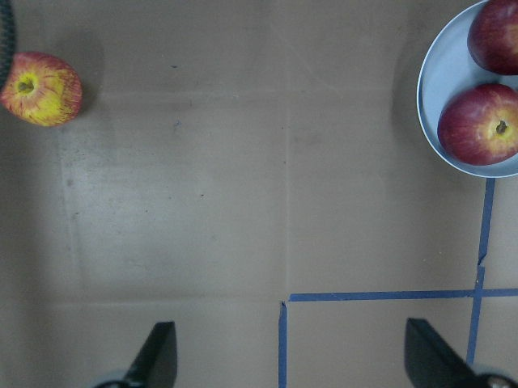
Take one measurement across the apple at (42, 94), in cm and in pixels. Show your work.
Actual size ≈ 6.5 cm
Edges: (32, 122), (56, 57)
Size in the image = √((56 − 32)² + (122 − 57)²) = 69 px
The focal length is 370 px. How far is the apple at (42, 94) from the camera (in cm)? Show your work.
Distance from the camera = focal length × actual size / size in the image = 370 × 6.5 / 69 = 34.9 cm
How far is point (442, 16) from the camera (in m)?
0.390
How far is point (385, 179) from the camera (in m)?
0.423
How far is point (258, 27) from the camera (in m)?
0.390
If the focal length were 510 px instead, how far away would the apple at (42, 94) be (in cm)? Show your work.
Distance from the camera = focal length × actual size / size in the image = 510 × 6.5 / 69 = 48.0 cm
